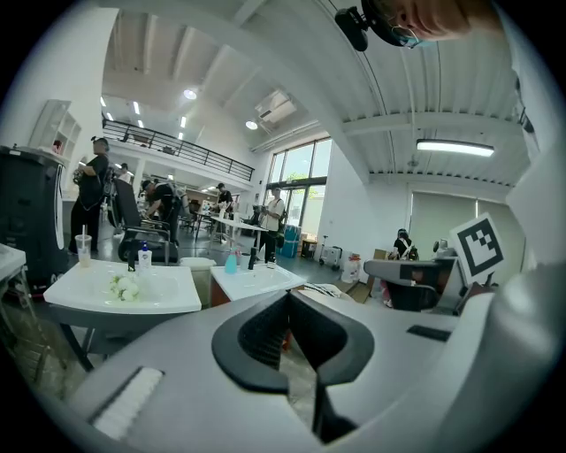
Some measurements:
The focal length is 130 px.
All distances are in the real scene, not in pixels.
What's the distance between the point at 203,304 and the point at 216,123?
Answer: It's about 7.20 metres.
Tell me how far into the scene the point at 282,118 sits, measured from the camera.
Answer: 4.57 metres from the camera.
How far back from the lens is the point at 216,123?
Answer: 4.96 metres or so.
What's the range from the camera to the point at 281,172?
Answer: Close to 5.93 metres.
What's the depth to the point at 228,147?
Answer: Around 5.77 metres.
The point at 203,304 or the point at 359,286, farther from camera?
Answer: The point at 359,286 is farther.
